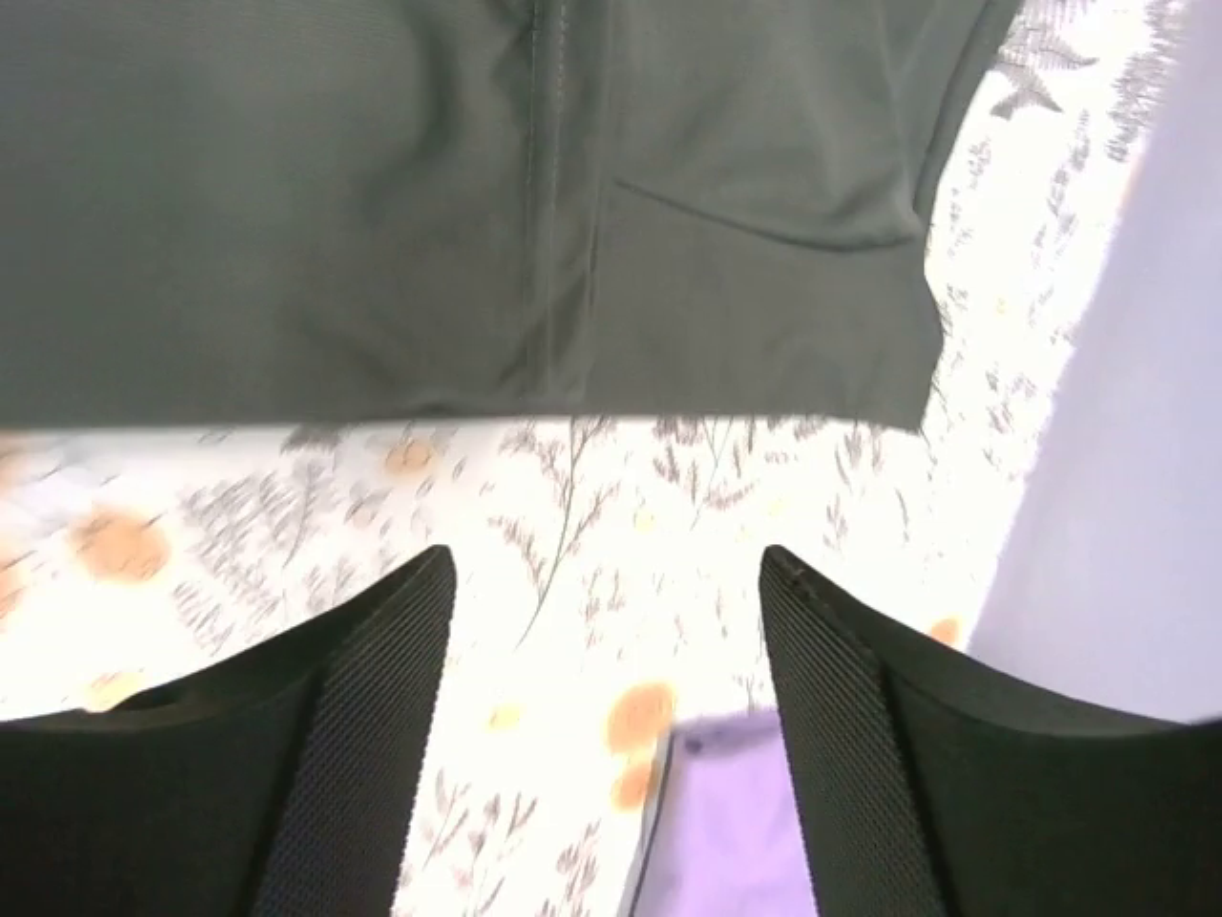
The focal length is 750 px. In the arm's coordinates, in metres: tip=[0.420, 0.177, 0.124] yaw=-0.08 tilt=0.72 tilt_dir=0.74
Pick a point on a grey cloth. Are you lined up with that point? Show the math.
Grey cloth: at (340, 211)
Spot straight below the gripper: (435, 421)
Gap right in the picture ~ -0.021 m
Gap up in the picture ~ 0.064 m
Picture right, in the arm's axes = (cos(yaw), sin(yaw)) = (cos(-0.08), sin(-0.08)) = (0.997, -0.080)
Picture up, in the arm's axes = (-sin(yaw), cos(yaw)) = (0.080, 0.997)
Move = gap right * picture right + gap up * picture up = -0.021 * (0.997, -0.080) + 0.064 * (0.080, 0.997) = (-0.016, 0.065) m
Goal = tip + move = (0.420, 0.177) + (-0.016, 0.065) = (0.404, 0.242) m
Length of the move = sqrt((-0.016)**2 + 0.065**2) = 0.067 m
Lined up (within 0.02 m)? 0.067 >= 0.02, so no
